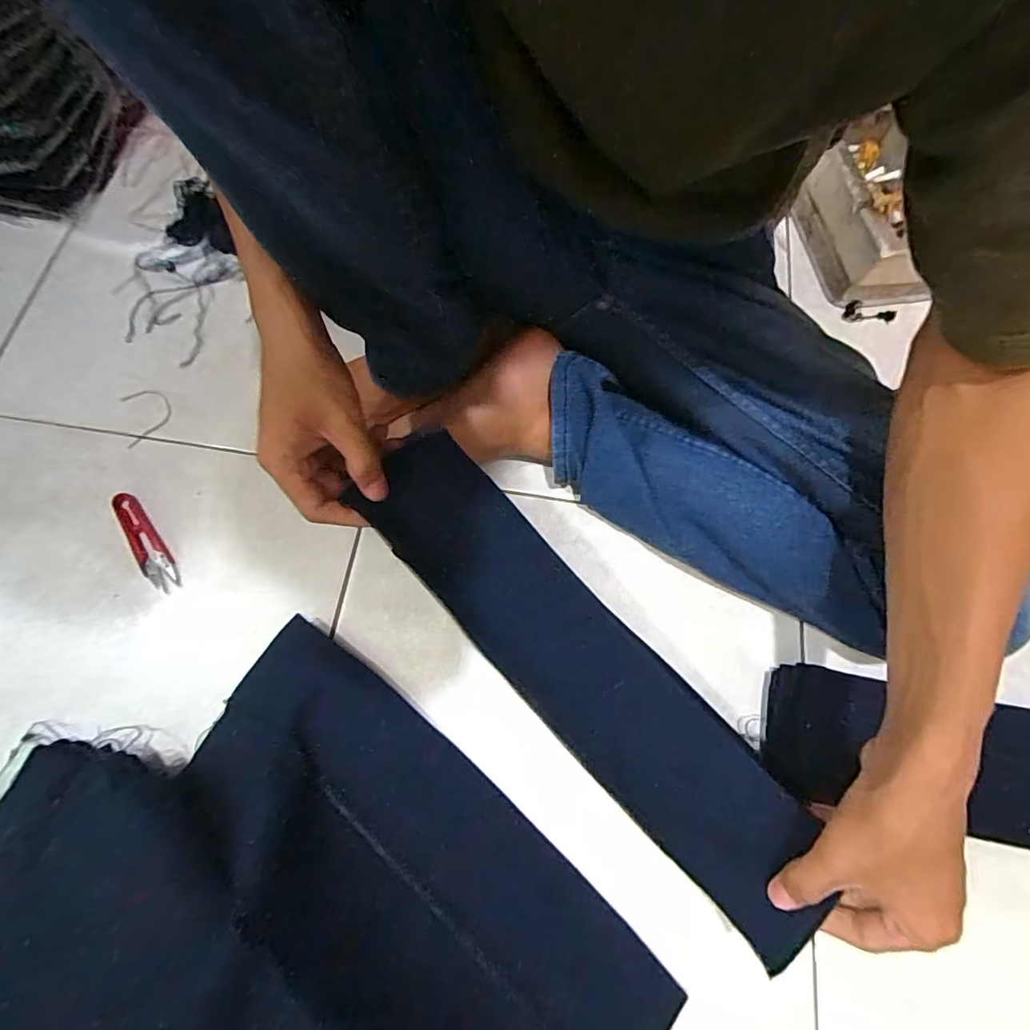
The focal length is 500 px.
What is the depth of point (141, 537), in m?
0.427
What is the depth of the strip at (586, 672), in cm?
34.6
